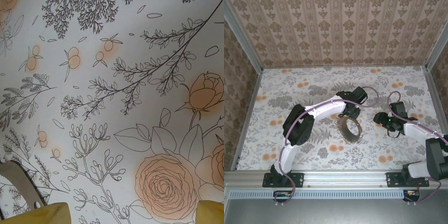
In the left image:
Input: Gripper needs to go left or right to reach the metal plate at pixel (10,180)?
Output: I'd say left.
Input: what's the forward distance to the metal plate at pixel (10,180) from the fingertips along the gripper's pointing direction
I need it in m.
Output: About 0.092 meters.
